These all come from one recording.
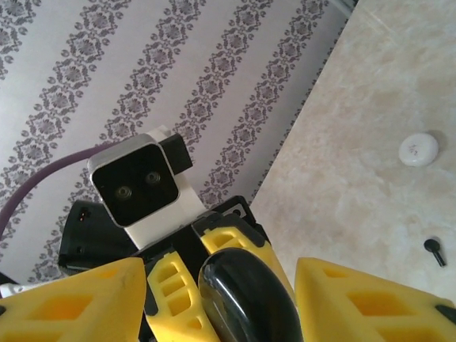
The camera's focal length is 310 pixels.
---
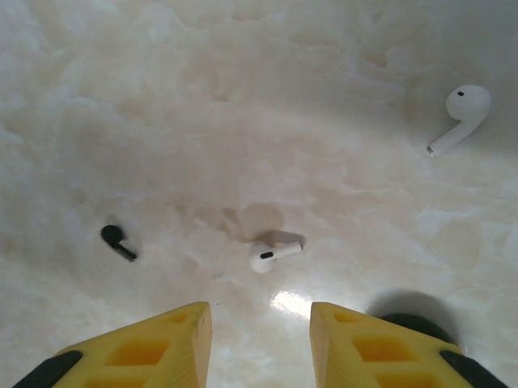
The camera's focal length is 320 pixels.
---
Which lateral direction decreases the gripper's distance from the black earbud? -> left
